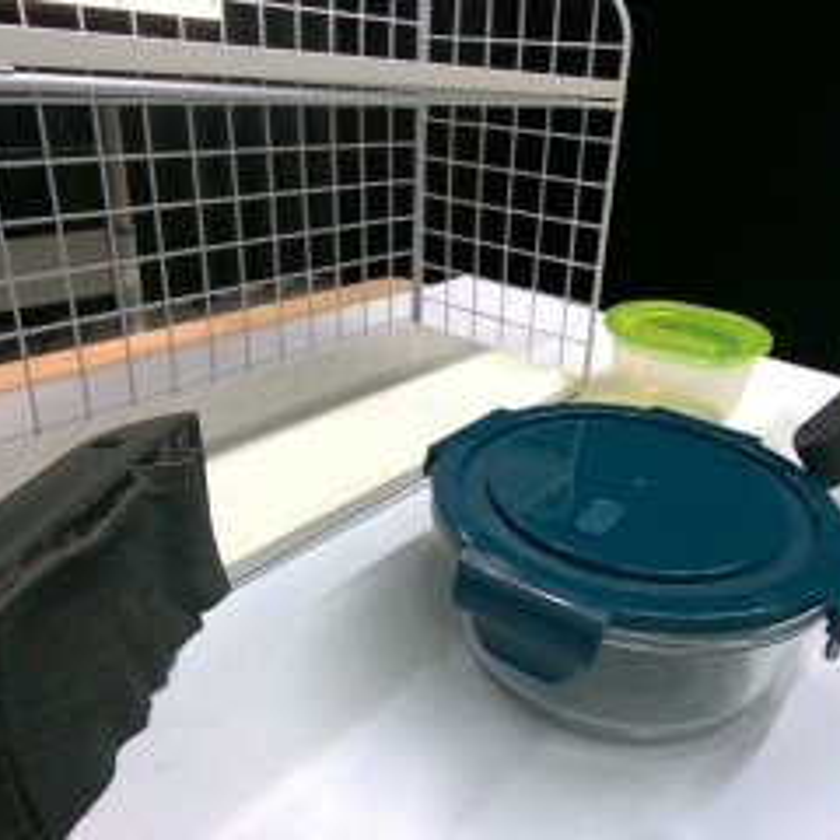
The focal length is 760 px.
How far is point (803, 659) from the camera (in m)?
0.298
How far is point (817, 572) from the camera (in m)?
0.244
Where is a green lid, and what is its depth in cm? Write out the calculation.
Position in the image: (677, 330)
Endpoints: (606, 317), (767, 349)
Apparent size = √((767 − 606)² + (349 − 317)²) = 164 px
Real size ≈ 10.0 cm
Distance from the camera = focal length × real size ÷ apparent size = 760 × 10.0 ÷ 164 = 46.3 cm
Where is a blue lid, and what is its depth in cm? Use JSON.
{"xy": [631, 523], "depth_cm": 26.0}
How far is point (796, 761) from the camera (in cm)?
25.3
